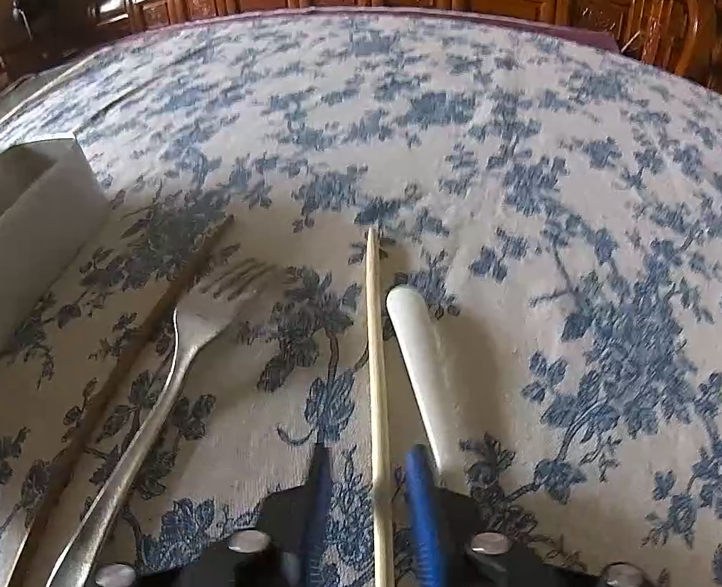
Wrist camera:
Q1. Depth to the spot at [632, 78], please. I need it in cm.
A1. ~36.3 cm.

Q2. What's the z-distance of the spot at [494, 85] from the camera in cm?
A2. ~32.2 cm.

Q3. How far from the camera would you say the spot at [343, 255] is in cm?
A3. ~19.5 cm.

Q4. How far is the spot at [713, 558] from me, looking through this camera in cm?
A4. ~9.3 cm.

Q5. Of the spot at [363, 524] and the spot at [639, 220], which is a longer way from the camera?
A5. The spot at [639, 220].

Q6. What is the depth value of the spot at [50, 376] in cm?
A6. ~16.4 cm.

